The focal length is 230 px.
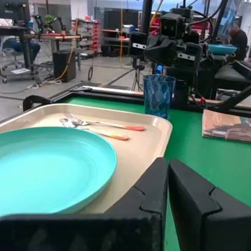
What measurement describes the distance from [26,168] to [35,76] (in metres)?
4.637

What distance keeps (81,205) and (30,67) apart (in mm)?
5073

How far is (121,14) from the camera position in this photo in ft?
17.540

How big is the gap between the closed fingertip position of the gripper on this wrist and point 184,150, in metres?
0.377

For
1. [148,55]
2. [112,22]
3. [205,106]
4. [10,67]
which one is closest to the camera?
[148,55]

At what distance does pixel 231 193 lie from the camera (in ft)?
1.126

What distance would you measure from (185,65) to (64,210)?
42.5 cm

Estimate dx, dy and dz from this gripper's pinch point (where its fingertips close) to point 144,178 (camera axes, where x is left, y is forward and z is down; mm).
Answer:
(14, -28, -1)

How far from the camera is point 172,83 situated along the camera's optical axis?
0.588m

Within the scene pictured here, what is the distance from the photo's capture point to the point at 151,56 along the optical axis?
0.501 metres

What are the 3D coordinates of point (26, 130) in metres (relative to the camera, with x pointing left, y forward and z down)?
(0.188, 0.450, 0.010)

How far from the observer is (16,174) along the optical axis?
0.375 meters

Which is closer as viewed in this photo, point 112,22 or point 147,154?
point 147,154

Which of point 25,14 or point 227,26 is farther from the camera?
point 25,14

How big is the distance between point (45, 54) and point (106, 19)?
1.666m

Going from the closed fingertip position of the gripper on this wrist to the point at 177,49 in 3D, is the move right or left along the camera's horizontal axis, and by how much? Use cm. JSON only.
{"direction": "right", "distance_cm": 10.2}

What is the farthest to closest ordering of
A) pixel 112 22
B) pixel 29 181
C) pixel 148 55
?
pixel 112 22 > pixel 148 55 > pixel 29 181

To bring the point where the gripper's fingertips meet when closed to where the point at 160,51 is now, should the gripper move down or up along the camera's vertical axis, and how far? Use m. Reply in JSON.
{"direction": "up", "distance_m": 0.185}

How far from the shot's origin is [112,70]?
17.534ft

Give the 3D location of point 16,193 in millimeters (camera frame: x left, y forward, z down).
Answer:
(153, 335, 97)

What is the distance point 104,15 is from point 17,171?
5.714 m

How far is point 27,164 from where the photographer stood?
39.9cm

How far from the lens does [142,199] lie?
0.064 metres

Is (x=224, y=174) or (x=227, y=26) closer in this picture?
(x=224, y=174)

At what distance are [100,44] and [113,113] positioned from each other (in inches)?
218.59

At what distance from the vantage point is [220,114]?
642mm

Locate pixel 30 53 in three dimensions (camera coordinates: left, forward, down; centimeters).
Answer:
(190.6, 480.0, -147.0)
